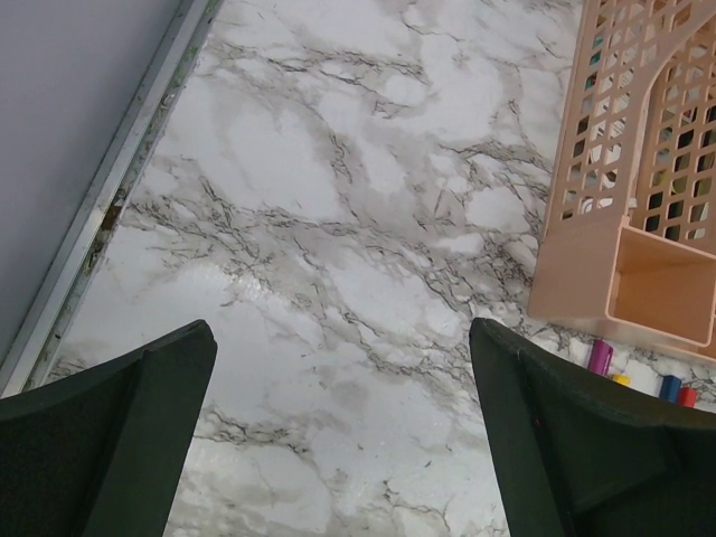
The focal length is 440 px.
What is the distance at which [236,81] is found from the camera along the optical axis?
33.2cm

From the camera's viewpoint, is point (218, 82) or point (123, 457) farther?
point (218, 82)

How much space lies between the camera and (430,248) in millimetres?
351

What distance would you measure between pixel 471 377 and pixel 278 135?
0.792 feet

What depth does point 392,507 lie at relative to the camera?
0.326 m

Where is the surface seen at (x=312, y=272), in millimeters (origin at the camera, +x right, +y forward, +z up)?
(-37, 330, 2)

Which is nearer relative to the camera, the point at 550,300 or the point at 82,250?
the point at 82,250

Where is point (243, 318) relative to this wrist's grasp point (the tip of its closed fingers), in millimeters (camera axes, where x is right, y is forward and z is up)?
(-79, 168, -13)

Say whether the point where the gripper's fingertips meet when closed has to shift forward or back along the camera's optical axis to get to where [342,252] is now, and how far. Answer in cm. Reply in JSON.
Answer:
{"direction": "forward", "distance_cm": 18.7}

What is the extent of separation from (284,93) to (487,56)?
18.1cm

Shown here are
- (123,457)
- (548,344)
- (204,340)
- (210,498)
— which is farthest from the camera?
(548,344)

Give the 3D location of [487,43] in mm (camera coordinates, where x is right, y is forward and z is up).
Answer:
(109, 381, 202)

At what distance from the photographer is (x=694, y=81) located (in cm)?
38.3

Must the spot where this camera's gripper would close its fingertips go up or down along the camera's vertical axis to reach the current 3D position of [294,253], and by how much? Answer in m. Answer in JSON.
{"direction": "up", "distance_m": 0.034}

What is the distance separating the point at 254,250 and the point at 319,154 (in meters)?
0.089

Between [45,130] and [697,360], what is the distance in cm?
50.4

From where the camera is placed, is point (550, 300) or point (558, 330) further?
point (558, 330)

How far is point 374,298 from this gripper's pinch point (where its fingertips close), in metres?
0.190

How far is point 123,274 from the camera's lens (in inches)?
11.96

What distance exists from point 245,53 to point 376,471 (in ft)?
1.093

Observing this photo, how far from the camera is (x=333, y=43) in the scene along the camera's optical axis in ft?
1.153

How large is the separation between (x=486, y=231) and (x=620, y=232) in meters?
0.103

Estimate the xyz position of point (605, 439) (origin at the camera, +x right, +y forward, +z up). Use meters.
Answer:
(0.039, 0.069, -0.026)

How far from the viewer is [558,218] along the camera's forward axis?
14.02 inches

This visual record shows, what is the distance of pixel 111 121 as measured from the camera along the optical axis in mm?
309

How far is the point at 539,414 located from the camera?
0.095 metres

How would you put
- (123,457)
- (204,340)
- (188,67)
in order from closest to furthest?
(123,457)
(204,340)
(188,67)
